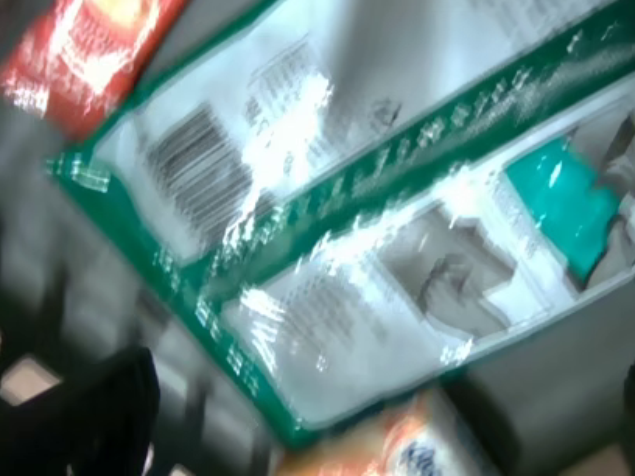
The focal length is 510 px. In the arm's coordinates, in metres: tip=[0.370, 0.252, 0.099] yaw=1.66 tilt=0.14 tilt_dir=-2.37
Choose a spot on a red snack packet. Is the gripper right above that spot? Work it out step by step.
Red snack packet: pixel (66, 77)
Spot straight below the gripper: (403, 233)
Gap right in the picture: about -0.104 m
Gap up in the picture: about 0.045 m
Picture right, in the arm's axes = (cos(yaw), sin(yaw)) = (cos(1.66), sin(1.66)) = (-0.089, 0.996)
Picture up, in the arm's axes = (-sin(yaw), cos(yaw)) = (-0.996, -0.089)
Move = gap right * picture right + gap up * picture up = -0.104 * (-0.089, 0.996) + 0.045 * (-0.996, -0.089) = (-0.036, -0.108) m
New position = tip + move = (0.370, 0.252) + (-0.036, -0.108) = (0.334, 0.144) m
Length of the move = sqrt((-0.036)^2 + (-0.108)^2) = 0.114 m
Lined up (within 0.02 m)? 0.114 >= 0.02, so no
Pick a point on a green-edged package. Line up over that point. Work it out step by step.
Green-edged package: pixel (519, 94)
Spot straight below the gripper: (403, 233)
Gap right in the picture: about 0.030 m
Gap up in the picture: about 0.044 m
Picture right, in the arm's axes = (cos(yaw), sin(yaw)) = (cos(1.66), sin(1.66)) = (-0.089, 0.996)
Picture up, in the arm's axes = (-sin(yaw), cos(yaw)) = (-0.996, -0.089)
Move = gap right * picture right + gap up * picture up = 0.030 * (-0.089, 0.996) + 0.044 * (-0.996, -0.089) = (-0.046, 0.026) m
New position = tip + move = (0.370, 0.252) + (-0.046, 0.026) = (0.324, 0.278) m
Length of the move = sqrt((-0.046)^2 + 0.026^2) = 0.053 m
Lined up to begin with (within 0.02 m)? 0.053 >= 0.02, so no
